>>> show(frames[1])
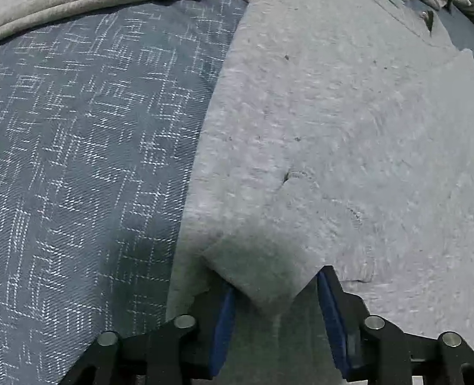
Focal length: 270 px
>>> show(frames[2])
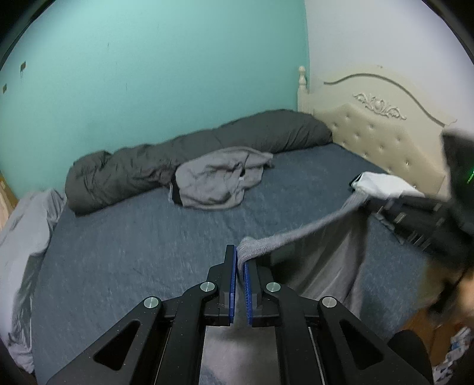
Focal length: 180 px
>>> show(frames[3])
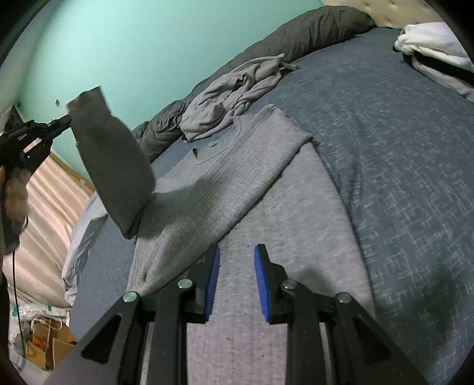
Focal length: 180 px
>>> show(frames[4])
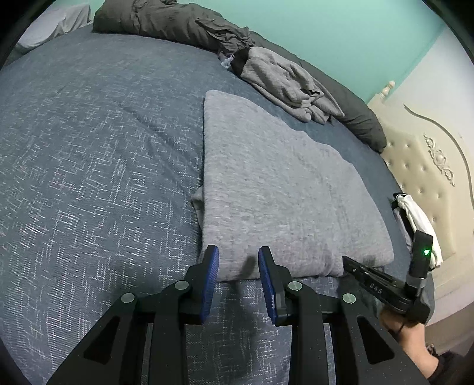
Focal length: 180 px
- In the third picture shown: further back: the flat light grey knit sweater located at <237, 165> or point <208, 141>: point <208, 141>
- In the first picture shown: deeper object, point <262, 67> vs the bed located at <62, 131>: point <262, 67>
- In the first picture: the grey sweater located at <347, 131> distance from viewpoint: 159 mm
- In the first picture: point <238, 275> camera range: 111 mm
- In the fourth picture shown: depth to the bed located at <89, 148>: 137 mm
